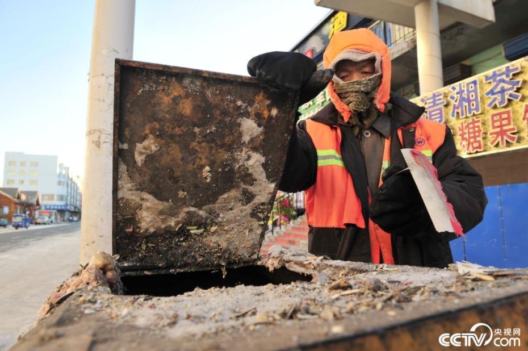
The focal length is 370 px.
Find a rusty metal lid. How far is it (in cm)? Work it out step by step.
Pixel: (194, 165)
Edge pixels: (177, 271), (208, 71)
Apparent span = √((208 − 177)² + (271 − 71)²) = 202 px
Real span ≈ 49.9 cm
Distance from the camera = focal length × real span ÷ apparent span = 370 × 49.9 ÷ 202 = 91.4 cm
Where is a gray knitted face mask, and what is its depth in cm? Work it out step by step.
Pixel: (359, 92)
Edge pixels: (340, 99), (381, 82)
Apparent span = √((381 − 340)² + (99 − 82)²) = 44 px
Real span ≈ 14.2 cm
Distance from the camera = focal length × real span ÷ apparent span = 370 × 14.2 ÷ 44 = 119.4 cm
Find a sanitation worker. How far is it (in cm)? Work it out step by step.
Pixel: (367, 158)
Edge pixels: (300, 54), (428, 265)
Apparent span = √((428 − 300)² + (265 − 54)²) = 247 px
Real span ≈ 78.7 cm
Distance from the camera = focal length × real span ÷ apparent span = 370 × 78.7 ÷ 247 = 117.9 cm
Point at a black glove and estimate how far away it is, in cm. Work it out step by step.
Pixel: (289, 72)
Edge pixels: (247, 62), (327, 83)
Apparent span = √((327 − 247)² + (83 − 62)²) = 83 px
Real span ≈ 19.4 cm
Distance from the camera = focal length × real span ÷ apparent span = 370 × 19.4 ÷ 83 = 86.5 cm
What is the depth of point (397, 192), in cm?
90.8
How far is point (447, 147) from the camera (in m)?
1.204
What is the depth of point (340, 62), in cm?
130.2
